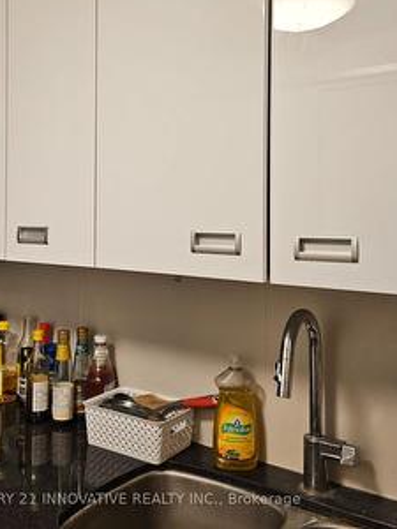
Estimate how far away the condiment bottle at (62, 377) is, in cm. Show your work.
Edge pixels: (62, 331), (62, 423)
Real size ≈ 24.5 cm
Size in the image = 423 - 331 = 92 px
Focal length ≈ 590 px
Distance from the camera = focal length * real size / size in the image = 590 * 24.5 / 92 = 157.1 cm
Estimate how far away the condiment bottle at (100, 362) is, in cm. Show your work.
Edge pixels: (102, 333), (88, 398)
Real size ≈ 18.0 cm
Size in the image = sqrt((102 - 88)^2 + (398 - 333)^2) = 66 px
Distance from the camera = focal length * real size / size in the image = 590 * 18.0 / 66 = 160.9 cm
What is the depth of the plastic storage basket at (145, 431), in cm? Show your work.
Edge pixels: (84, 405), (193, 439)
Real size ≈ 26.8 cm
Size in the image = sqrt((193 - 84)^2 + (439 - 405)^2) = 114 px
Distance from the camera = focal length * real size / size in the image = 590 * 26.8 / 114 = 138.7 cm
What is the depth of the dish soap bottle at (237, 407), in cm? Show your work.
Edge pixels: (237, 356), (237, 471)
Real size ≈ 25.6 cm
Size in the image = 471 - 356 = 115 px
Distance from the camera = focal length * real size / size in the image = 590 * 25.6 / 115 = 131.3 cm
